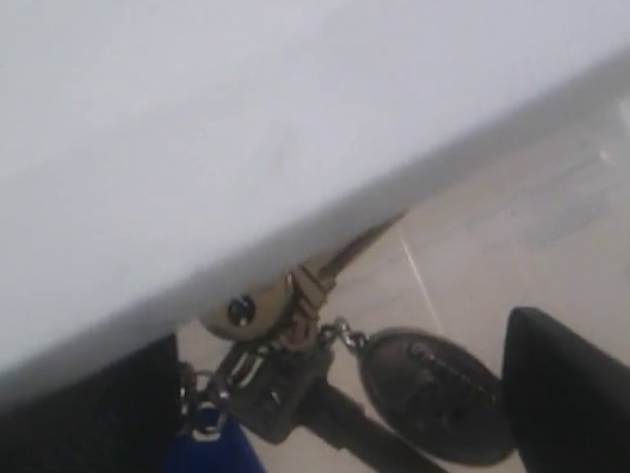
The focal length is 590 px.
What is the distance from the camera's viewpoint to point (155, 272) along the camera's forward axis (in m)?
0.076

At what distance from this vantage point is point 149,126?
8.2cm

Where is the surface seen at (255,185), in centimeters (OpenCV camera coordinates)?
(-0.8, -0.7, 7.7)

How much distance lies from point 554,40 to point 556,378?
4.7cm

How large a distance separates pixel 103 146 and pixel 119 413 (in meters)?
0.041

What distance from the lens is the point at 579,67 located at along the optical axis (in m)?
0.075

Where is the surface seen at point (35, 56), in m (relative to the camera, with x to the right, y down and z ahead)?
(-0.042, -0.027, 0.090)

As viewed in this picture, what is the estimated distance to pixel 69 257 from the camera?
0.258 ft

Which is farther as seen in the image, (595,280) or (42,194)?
(595,280)

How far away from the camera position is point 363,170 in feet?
0.248

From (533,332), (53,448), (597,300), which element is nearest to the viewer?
(53,448)

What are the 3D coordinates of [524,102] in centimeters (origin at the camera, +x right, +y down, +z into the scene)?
(2.7, -1.7, 7.5)

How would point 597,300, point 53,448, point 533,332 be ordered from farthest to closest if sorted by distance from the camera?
point 597,300 > point 533,332 > point 53,448

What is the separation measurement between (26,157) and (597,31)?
79 mm

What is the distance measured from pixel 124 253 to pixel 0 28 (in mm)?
43

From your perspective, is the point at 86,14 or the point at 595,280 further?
the point at 595,280

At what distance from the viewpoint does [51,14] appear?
0.299 feet

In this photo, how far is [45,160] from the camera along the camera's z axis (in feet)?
0.274

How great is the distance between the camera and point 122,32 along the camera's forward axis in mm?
88

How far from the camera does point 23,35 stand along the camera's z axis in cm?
9.1

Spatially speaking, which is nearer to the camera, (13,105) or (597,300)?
(13,105)

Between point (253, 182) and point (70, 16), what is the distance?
0.135 ft
